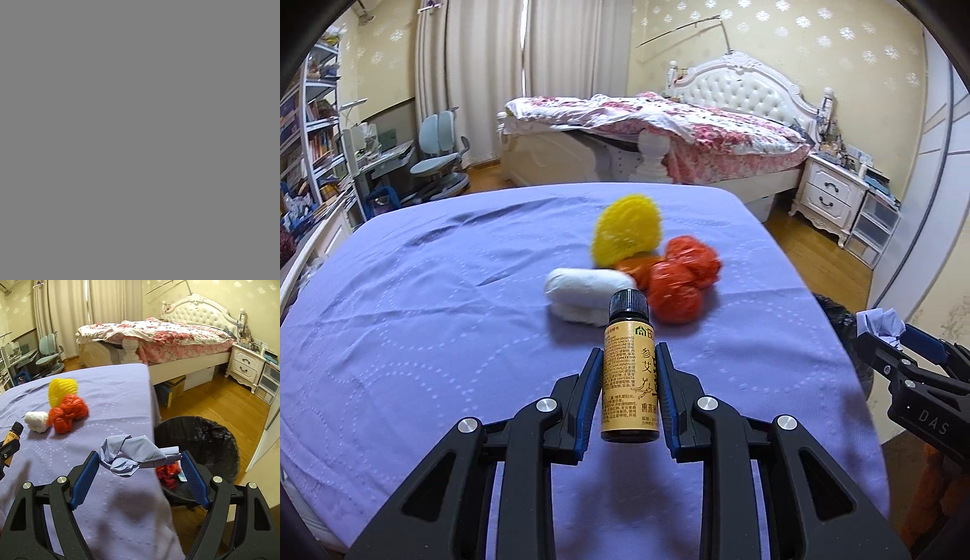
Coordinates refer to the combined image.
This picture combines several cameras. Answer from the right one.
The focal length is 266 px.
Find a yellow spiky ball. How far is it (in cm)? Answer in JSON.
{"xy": [627, 231], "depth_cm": 21.6}
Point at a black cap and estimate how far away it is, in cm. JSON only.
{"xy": [629, 305], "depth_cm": 12.2}
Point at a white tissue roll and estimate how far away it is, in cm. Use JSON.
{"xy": [588, 293], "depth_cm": 17.6}
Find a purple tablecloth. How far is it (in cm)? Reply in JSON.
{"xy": [409, 328], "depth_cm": 17.7}
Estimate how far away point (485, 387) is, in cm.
15.1
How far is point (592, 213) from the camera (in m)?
0.324
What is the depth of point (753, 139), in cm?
95.6
